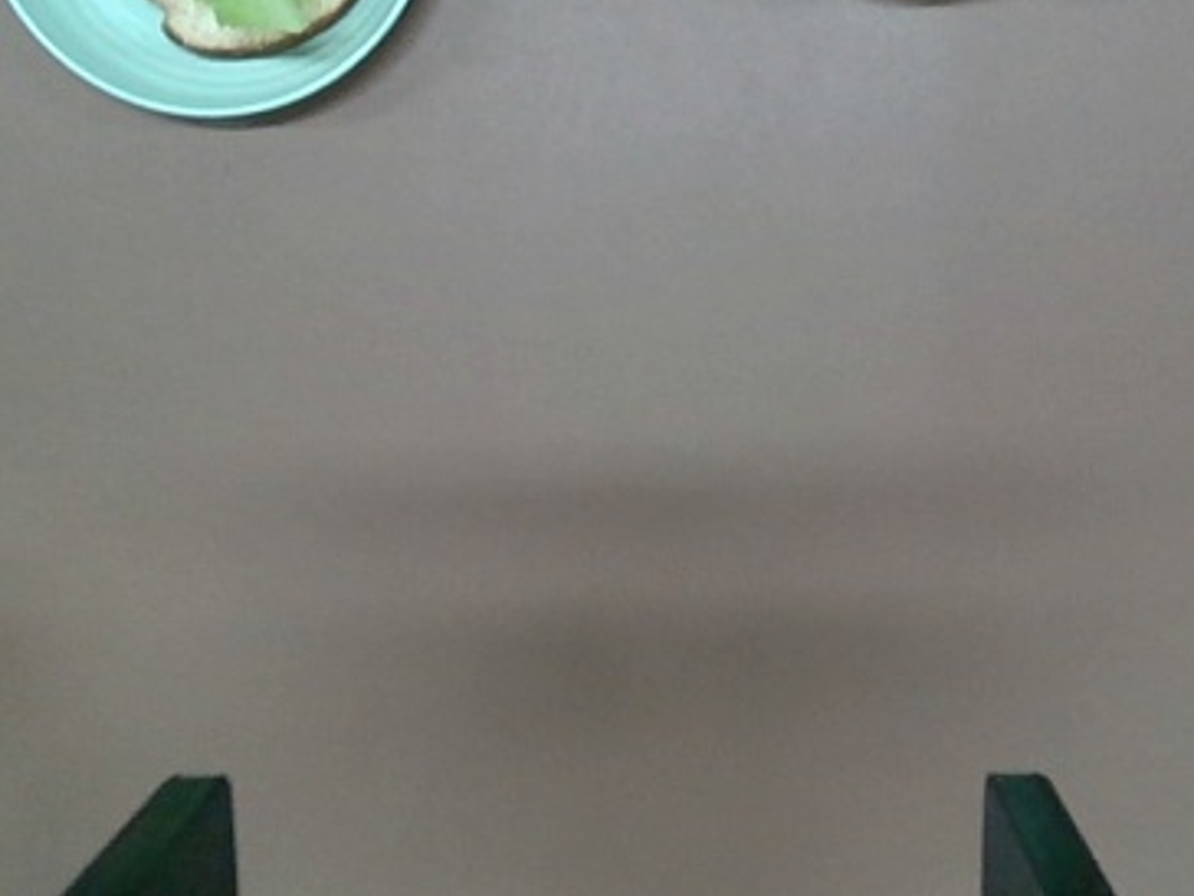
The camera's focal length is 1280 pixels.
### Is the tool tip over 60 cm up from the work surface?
No

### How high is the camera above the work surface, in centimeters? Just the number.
56.9

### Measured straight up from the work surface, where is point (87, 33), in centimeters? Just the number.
1.6

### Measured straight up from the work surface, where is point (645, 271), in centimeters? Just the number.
0.0

